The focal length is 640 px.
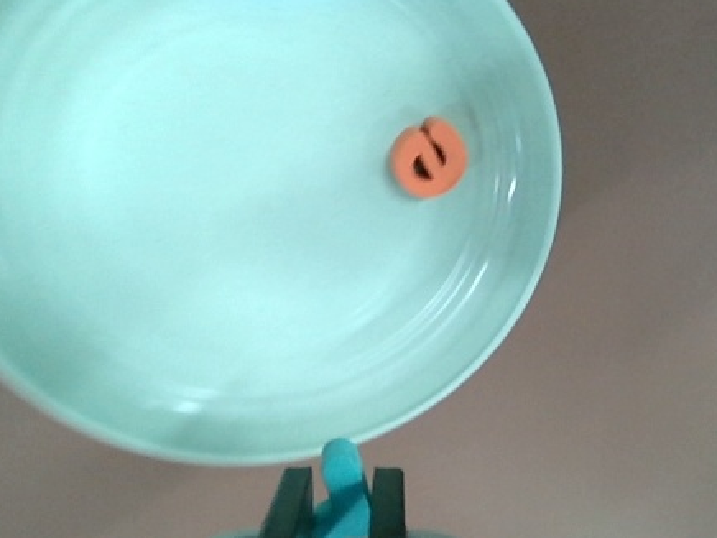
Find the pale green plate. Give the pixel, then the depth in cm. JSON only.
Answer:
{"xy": [104, 208], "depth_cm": 21.4}

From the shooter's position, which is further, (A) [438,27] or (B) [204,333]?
(B) [204,333]

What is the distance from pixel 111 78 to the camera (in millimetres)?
195

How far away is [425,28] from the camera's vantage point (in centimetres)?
19.9

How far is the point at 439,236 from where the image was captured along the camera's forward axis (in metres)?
0.238

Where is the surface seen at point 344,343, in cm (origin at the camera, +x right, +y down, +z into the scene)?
(-0.5, 3.0, 25.5)

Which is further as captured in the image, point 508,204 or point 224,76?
point 508,204

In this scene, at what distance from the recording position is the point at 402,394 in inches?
10.10

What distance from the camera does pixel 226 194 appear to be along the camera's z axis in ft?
0.719

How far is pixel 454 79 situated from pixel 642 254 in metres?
0.118

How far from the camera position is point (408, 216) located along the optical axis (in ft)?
0.767

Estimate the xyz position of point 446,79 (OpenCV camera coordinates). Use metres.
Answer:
(0.029, -0.062, 0.209)

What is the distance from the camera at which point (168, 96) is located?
0.658 ft

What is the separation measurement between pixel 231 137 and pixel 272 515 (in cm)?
12.4

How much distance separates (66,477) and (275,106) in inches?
7.27

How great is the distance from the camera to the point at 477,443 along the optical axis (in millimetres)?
304

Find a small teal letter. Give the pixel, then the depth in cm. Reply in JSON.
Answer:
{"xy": [339, 479], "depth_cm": 15.0}

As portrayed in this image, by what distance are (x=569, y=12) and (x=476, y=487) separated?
0.227 meters

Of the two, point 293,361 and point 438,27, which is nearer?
point 438,27
